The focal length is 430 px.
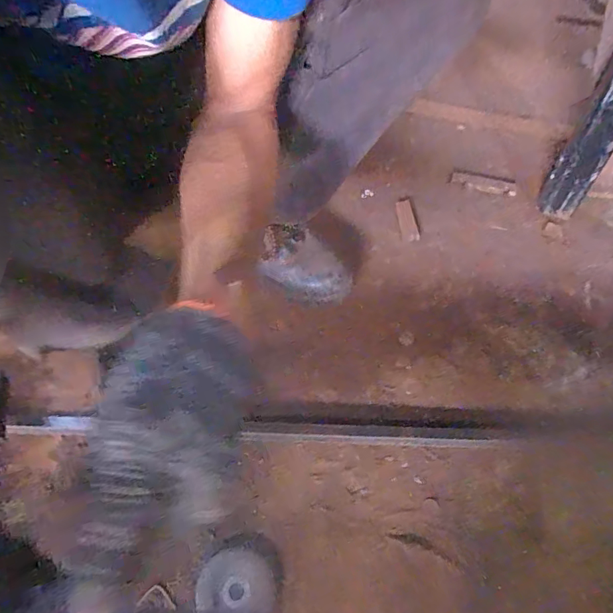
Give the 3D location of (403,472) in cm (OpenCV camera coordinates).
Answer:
(11.6, 19.7, 50.1)

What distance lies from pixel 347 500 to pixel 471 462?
0.499ft

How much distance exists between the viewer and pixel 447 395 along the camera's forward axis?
54.0cm

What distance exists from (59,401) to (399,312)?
1.504 ft

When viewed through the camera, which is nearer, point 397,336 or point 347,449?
point 347,449

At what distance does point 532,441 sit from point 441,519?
0.15m

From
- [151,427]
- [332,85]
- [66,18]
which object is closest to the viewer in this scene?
[151,427]

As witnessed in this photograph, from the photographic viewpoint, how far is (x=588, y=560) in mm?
448

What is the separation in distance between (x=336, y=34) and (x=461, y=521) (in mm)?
491

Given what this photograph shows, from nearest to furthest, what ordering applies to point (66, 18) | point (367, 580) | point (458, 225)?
point (66, 18)
point (367, 580)
point (458, 225)

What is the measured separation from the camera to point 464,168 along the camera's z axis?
2.394ft

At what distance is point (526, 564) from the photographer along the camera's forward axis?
1.465 ft

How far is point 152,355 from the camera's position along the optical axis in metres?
0.19

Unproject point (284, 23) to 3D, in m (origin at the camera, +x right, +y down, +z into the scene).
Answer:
(-0.014, -0.190, 0.297)

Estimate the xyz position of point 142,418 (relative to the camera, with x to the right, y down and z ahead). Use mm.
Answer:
(-63, 44, 171)

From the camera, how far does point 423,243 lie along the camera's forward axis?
2.182 ft

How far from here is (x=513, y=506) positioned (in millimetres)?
470

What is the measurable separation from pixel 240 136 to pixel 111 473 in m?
0.25

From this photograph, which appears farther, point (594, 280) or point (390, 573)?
point (594, 280)

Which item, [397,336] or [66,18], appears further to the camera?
[397,336]

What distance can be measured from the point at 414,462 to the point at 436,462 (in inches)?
0.97

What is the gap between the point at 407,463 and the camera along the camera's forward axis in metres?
0.50

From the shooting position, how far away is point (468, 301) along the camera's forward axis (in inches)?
24.23
